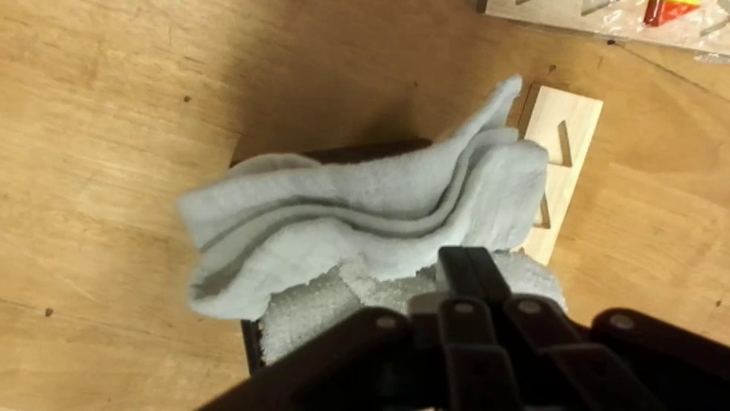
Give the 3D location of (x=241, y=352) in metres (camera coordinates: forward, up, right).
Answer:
(0.409, -0.108, -0.090)

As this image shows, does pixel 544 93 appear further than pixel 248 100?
Yes

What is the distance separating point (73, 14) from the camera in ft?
1.056

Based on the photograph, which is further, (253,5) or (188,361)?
(188,361)

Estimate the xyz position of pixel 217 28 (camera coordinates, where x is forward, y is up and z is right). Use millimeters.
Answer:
(340, 108, -90)

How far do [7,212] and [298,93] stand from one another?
0.642 feet

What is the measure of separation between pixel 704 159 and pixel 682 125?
0.038 metres

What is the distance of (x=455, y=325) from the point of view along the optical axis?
0.393 ft

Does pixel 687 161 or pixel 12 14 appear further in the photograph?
pixel 687 161

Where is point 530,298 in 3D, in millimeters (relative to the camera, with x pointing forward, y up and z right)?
(129, -22, 39)

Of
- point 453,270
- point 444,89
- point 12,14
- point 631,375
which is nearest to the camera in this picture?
point 631,375

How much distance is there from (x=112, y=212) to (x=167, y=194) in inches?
1.44

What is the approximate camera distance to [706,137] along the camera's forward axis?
44.0 centimetres

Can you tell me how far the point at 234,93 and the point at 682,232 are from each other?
0.376 meters

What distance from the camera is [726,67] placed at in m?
0.425

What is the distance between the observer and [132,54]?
0.334 meters

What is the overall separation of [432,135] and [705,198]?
0.806 ft

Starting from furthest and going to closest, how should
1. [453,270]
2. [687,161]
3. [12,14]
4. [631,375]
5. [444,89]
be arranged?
[687,161]
[444,89]
[12,14]
[453,270]
[631,375]

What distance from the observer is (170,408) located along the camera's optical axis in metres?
0.411

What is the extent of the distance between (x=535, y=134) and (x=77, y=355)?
1.164 feet

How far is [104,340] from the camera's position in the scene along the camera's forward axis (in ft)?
1.263

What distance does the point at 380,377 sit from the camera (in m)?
0.116

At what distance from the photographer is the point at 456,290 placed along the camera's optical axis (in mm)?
139
